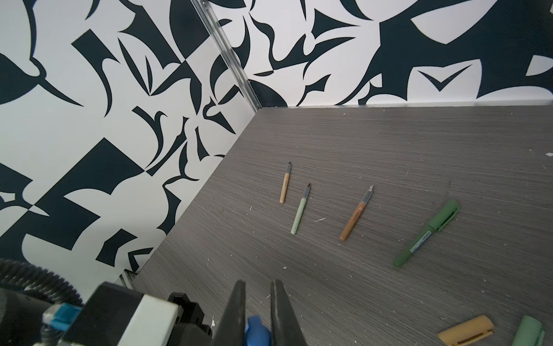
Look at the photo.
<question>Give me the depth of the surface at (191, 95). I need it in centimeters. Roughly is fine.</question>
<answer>About 67 cm</answer>
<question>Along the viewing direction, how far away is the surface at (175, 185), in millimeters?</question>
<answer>About 681 mm</answer>
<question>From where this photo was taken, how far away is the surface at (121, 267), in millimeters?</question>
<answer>About 595 mm</answer>
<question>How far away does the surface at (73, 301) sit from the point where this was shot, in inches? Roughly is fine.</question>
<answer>About 4 in</answer>
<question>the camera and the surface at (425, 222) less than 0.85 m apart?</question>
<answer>Yes</answer>
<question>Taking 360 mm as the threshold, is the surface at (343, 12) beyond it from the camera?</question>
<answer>Yes</answer>
